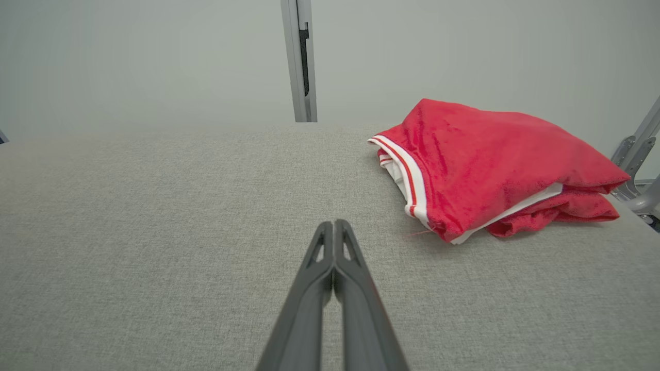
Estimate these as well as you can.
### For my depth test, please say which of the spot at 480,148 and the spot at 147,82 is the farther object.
The spot at 147,82.

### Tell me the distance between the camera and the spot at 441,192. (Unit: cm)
Around 20.0 centimetres.

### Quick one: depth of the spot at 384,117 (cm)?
Around 63.4 centimetres.

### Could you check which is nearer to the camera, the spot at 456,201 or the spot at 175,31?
The spot at 456,201.

